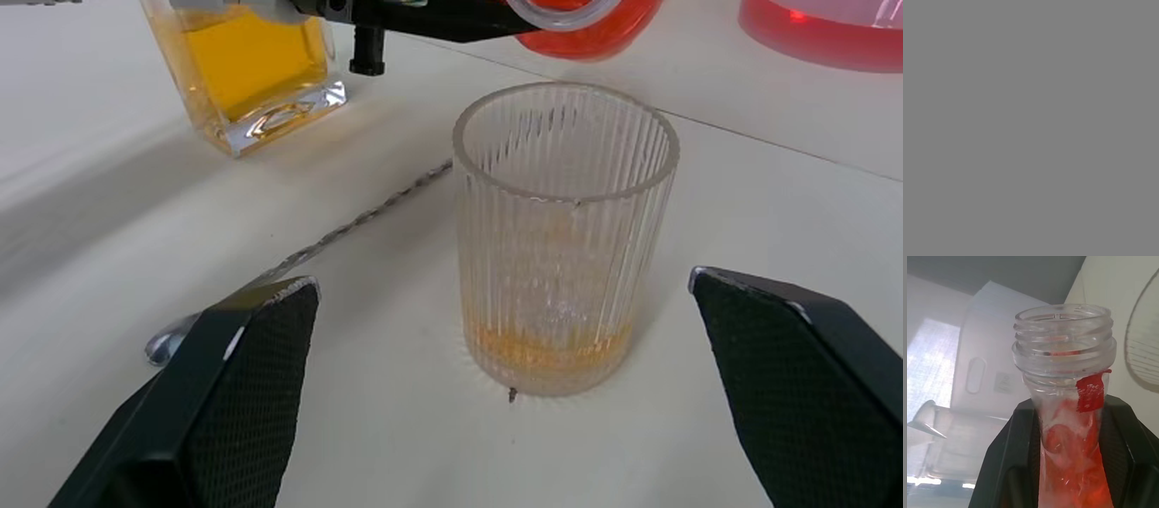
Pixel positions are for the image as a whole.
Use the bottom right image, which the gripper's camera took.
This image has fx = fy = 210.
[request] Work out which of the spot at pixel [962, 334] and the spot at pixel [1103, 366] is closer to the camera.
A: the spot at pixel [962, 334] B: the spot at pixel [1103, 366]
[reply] B
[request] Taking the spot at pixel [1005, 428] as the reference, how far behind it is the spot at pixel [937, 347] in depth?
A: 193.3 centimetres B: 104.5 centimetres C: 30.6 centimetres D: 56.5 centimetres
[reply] D
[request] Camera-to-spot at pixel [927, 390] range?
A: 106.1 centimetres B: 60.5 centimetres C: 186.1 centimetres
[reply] B
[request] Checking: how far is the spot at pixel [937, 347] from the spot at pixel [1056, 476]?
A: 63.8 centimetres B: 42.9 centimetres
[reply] A
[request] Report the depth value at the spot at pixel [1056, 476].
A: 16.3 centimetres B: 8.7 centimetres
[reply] B
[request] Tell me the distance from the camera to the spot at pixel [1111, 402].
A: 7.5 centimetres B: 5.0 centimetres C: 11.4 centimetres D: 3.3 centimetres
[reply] A
